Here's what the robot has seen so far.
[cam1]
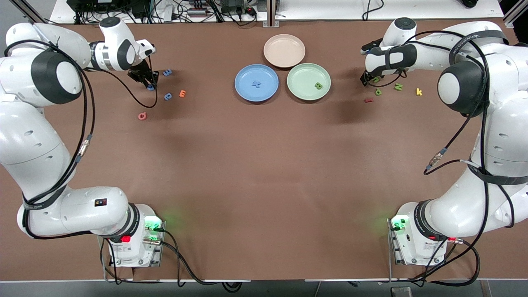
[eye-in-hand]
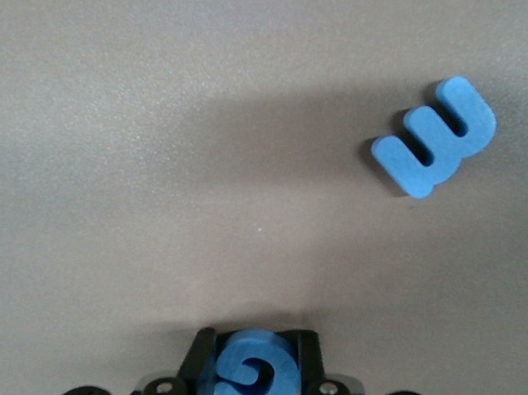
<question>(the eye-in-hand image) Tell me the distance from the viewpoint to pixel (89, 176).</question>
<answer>15.1 cm</answer>
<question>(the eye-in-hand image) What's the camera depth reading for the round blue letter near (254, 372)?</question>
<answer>14.7 cm</answer>
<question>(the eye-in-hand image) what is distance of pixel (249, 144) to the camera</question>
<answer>14.5 cm</answer>
